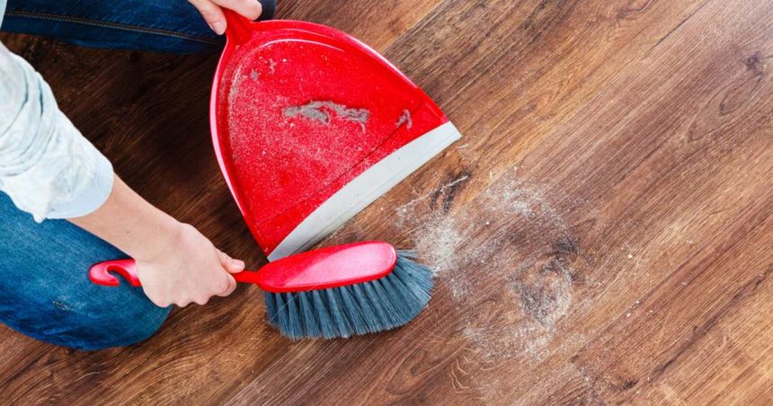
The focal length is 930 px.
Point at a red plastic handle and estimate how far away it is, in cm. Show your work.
Pixel: (291, 268)
Opposite edges: (89, 276), (396, 260)
Apparent size = sqrt((396 - 89)^2 + (276 - 260)^2) = 307 px
Actual size: about 30.1 cm
Depth = focal length * actual size / apparent size = 930 * 30.1 / 307 = 91.2 cm
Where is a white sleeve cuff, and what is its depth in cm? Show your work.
Pixel: (87, 192)
Opposite edges: (36, 219), (111, 164)
Apparent size = sqrt((111 - 36)^2 + (219 - 164)^2) = 93 px
Actual size: about 7.5 cm
Depth = focal length * actual size / apparent size = 930 * 7.5 / 93 = 75.0 cm
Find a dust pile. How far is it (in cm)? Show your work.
Pixel: (508, 264)
Opposite edges: (457, 180), (542, 357)
Apparent size = sqrt((542 - 457)^2 + (357 - 180)^2) = 196 px
Actual size: about 20.9 cm
Depth = focal length * actual size / apparent size = 930 * 20.9 / 196 = 99.2 cm
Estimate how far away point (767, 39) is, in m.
0.98
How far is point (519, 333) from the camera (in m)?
0.97
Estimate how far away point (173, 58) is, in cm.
101.5
